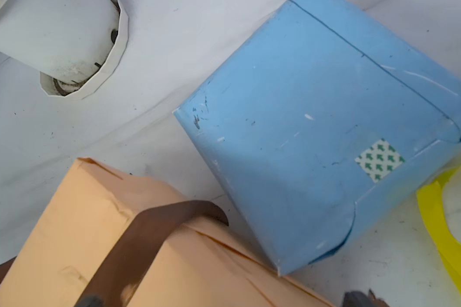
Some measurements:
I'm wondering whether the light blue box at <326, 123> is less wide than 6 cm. no
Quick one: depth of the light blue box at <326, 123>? 17.1 cm
